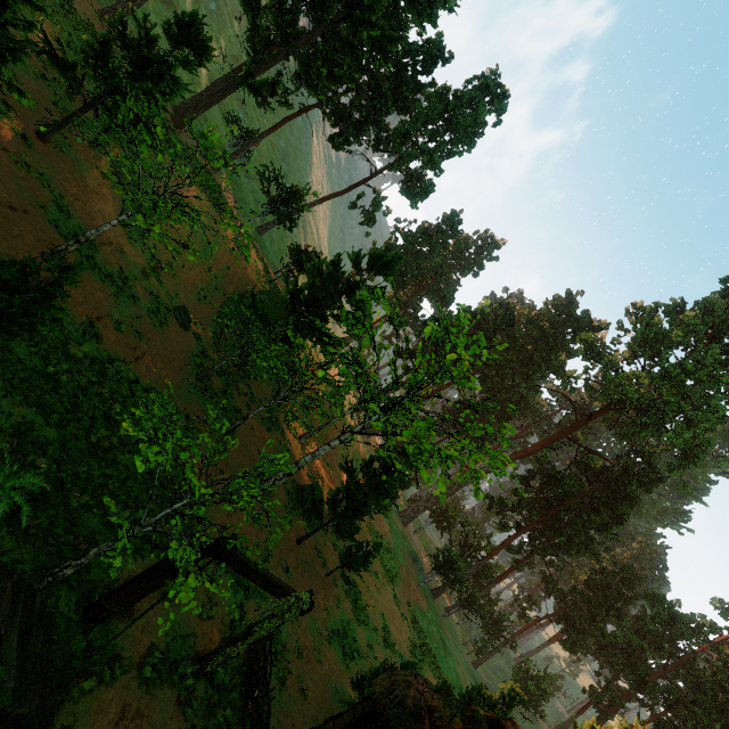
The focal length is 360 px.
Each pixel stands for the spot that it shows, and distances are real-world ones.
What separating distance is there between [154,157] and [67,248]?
50.2 ft

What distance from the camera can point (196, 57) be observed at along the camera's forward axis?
643 inches

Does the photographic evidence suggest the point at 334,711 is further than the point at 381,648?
No

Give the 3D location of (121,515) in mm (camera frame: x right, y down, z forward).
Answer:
(-6510, 4040, 9758)

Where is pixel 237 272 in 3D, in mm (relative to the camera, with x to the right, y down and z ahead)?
(-10056, -7260, 28859)

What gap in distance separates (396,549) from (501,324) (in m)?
29.1

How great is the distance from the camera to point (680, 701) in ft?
129

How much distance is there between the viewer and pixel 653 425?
128 ft

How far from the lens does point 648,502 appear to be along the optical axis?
2685 inches

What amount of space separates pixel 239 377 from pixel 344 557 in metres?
13.8

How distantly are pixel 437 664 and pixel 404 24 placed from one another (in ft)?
181

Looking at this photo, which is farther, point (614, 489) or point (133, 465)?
point (614, 489)

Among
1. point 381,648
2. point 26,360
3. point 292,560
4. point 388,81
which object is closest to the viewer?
point 26,360

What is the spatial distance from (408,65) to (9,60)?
117 feet

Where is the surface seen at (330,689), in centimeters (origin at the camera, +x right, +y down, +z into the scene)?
(-142, 1376, 1542)

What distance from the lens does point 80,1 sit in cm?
2330

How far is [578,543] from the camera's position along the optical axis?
43625 millimetres

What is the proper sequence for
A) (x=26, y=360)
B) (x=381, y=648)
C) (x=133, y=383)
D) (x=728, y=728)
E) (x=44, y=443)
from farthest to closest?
1. (x=728, y=728)
2. (x=381, y=648)
3. (x=133, y=383)
4. (x=26, y=360)
5. (x=44, y=443)

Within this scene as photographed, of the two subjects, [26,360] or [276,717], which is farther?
[276,717]

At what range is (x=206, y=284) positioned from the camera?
2678 centimetres

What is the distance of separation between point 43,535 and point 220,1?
214ft

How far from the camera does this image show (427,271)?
5009 cm

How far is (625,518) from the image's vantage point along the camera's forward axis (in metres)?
38.5
